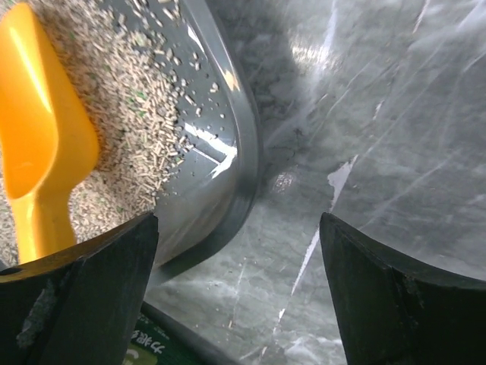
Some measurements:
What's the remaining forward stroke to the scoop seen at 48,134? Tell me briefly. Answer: Roughly 4.0 centimeters.
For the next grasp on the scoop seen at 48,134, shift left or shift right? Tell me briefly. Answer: From what I can see, left.
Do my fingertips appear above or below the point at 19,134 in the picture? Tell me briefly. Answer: The fingertips appear below the point at 19,134 in the picture.
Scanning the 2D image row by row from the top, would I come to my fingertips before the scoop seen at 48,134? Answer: No.
